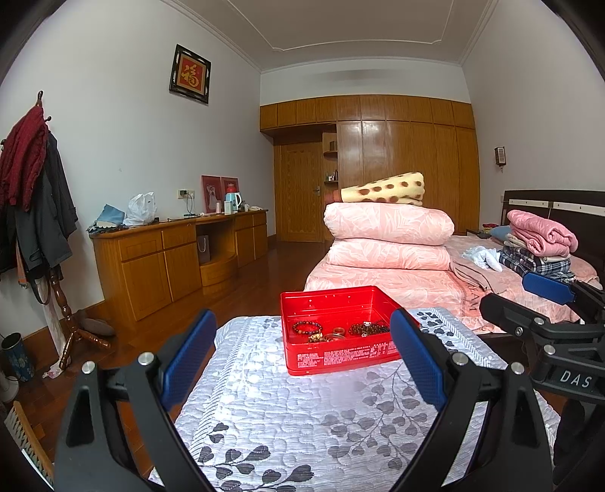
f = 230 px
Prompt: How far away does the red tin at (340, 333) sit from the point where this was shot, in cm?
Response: 47.3cm.

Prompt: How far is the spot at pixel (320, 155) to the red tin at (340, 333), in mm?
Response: 3940mm.

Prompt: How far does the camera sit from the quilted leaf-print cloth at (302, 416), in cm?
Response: 26.3cm.

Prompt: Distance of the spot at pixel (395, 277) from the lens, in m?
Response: 0.975m.

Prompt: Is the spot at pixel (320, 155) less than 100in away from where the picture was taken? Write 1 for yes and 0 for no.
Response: 0

